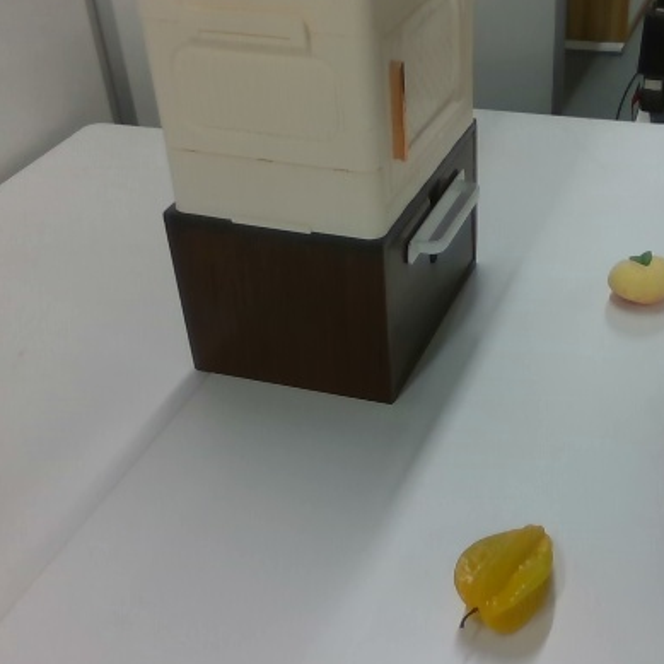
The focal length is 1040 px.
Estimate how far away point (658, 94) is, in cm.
99.9
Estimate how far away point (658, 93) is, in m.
0.998
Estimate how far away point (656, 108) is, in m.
1.009
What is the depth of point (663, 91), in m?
1.002
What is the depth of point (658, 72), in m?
0.968
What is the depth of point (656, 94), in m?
1.000
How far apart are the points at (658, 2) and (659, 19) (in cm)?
3.1
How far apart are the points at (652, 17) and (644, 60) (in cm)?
3.9
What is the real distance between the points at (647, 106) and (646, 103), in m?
0.004
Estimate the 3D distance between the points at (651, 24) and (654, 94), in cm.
7.3
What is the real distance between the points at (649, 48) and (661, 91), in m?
0.055
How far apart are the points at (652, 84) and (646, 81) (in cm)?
0.8
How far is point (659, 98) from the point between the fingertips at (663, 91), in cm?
5.3
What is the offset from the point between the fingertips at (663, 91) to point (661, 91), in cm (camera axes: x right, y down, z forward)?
-1.3, 1.5, -5.1
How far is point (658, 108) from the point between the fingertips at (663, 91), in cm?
5.5
